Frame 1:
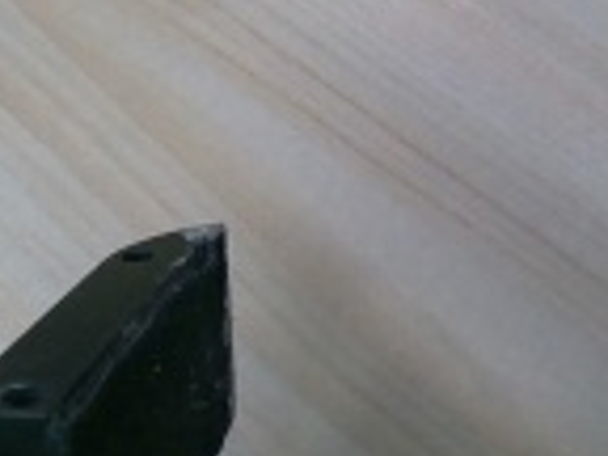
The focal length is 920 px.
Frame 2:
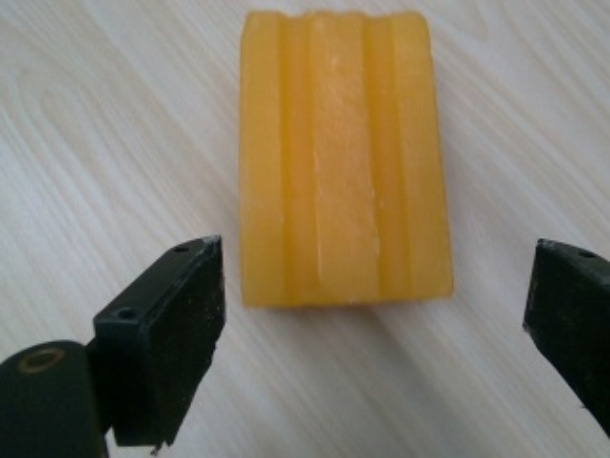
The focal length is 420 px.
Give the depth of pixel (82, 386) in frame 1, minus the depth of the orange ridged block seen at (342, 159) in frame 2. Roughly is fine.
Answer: -7 cm
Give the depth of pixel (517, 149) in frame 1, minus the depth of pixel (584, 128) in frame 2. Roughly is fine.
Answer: -4 cm
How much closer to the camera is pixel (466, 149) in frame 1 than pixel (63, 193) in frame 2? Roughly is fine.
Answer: 4 cm
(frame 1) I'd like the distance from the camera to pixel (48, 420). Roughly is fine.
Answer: 7 cm
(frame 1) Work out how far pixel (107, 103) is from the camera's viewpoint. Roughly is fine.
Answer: 15 cm
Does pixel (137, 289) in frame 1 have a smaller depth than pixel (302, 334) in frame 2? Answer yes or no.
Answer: yes
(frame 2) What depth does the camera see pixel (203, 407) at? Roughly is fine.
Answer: 16 cm
